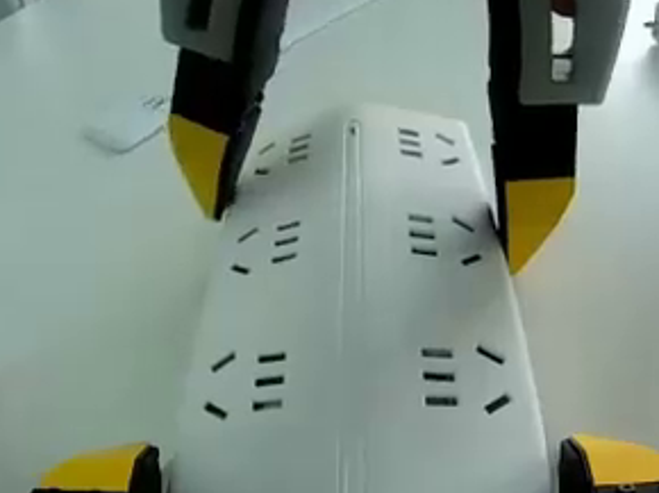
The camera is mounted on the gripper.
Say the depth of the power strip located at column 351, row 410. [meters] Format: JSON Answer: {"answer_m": 0.101}
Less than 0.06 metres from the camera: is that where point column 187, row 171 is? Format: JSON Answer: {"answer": false}
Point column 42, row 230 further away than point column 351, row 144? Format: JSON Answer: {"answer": true}
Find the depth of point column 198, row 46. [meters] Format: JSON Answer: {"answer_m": 0.112}
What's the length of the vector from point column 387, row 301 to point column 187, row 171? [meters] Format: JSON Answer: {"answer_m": 0.073}
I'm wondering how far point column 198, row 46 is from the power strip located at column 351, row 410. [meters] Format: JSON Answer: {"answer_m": 0.095}
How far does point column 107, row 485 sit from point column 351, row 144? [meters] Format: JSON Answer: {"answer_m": 0.124}
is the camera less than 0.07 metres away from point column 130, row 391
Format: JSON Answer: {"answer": false}
